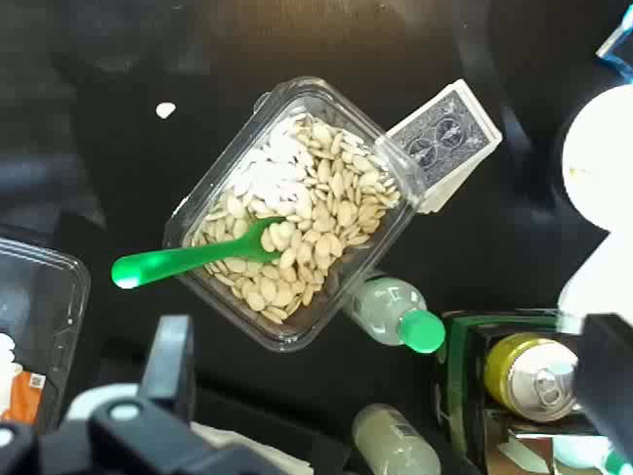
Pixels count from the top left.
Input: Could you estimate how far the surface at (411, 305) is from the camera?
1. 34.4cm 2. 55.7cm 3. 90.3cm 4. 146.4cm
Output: 2.
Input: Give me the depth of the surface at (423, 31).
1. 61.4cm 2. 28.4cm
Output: 1.
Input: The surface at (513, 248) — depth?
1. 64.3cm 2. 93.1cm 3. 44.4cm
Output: 1.
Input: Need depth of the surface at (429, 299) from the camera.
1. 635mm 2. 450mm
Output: 1.
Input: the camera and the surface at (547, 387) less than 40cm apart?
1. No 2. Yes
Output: 1.
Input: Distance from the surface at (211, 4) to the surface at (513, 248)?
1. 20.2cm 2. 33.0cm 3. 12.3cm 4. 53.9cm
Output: 2.
